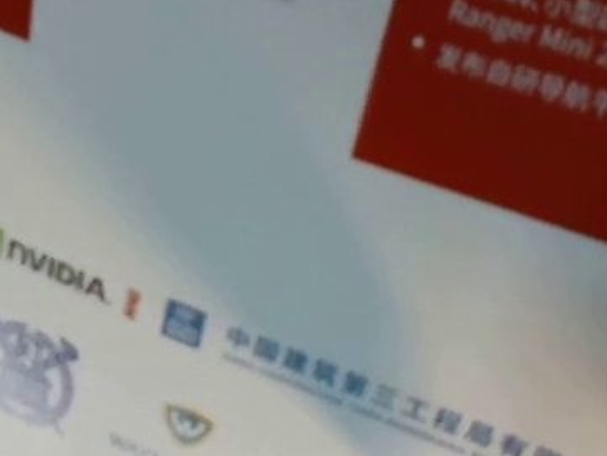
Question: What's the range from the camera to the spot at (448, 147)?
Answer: 11.6 cm.

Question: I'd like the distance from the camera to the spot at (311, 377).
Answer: 13.1 cm.

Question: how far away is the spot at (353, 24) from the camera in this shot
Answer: 11.5 cm.

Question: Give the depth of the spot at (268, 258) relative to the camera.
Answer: 12.8 cm.

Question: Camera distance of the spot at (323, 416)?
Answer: 13.2 cm.

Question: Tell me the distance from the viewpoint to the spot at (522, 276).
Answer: 11.7 cm.

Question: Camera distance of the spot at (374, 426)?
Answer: 13.0 cm.

